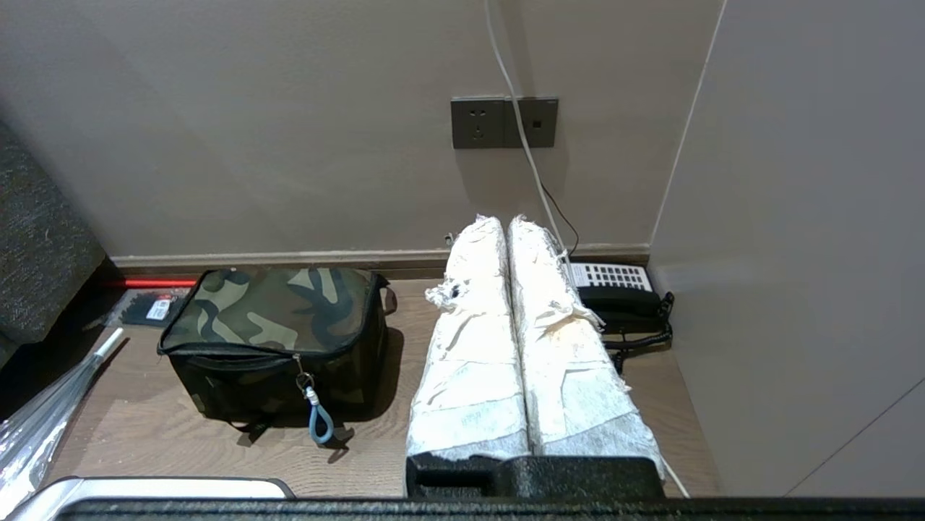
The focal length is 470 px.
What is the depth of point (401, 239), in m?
0.971
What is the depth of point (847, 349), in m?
0.456
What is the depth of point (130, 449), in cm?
77.7
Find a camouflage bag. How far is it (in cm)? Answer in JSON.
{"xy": [271, 326], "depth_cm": 72.6}
